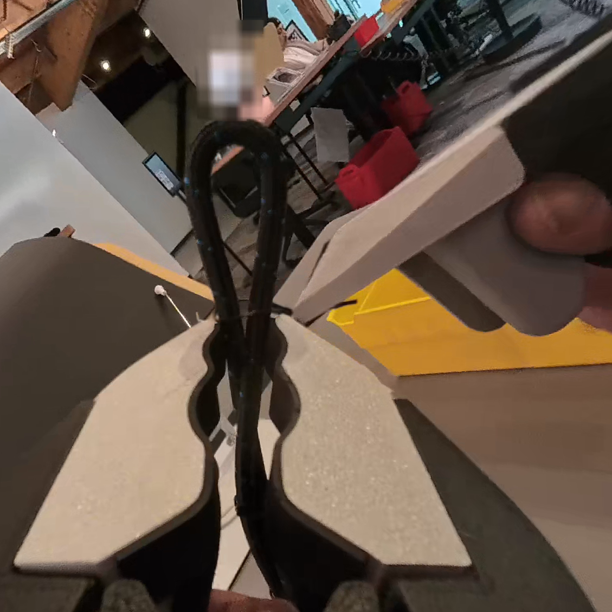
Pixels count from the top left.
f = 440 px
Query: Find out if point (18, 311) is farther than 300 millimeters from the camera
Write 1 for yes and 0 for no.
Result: 1
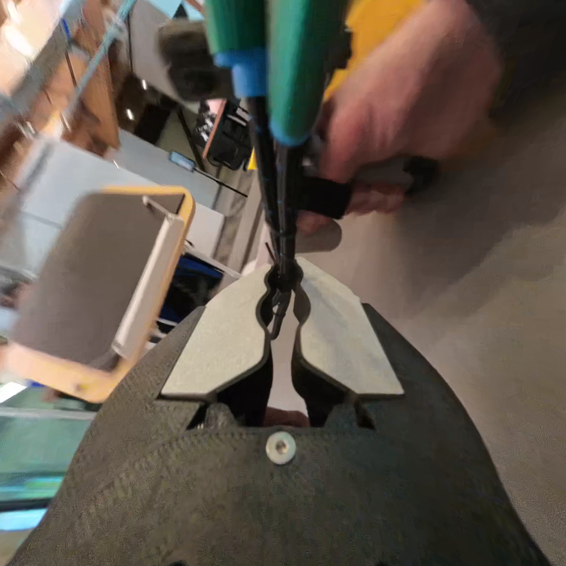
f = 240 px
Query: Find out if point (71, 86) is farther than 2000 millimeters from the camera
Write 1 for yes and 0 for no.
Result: 1
